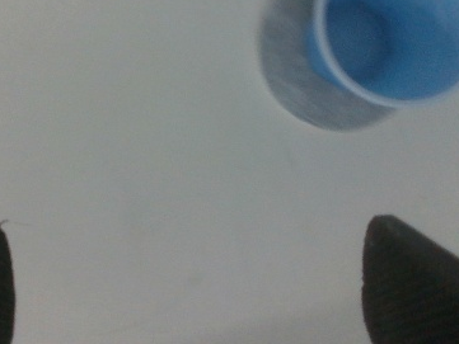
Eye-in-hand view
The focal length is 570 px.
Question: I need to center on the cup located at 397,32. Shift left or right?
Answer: right

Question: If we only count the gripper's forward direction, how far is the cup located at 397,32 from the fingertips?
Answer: 187mm

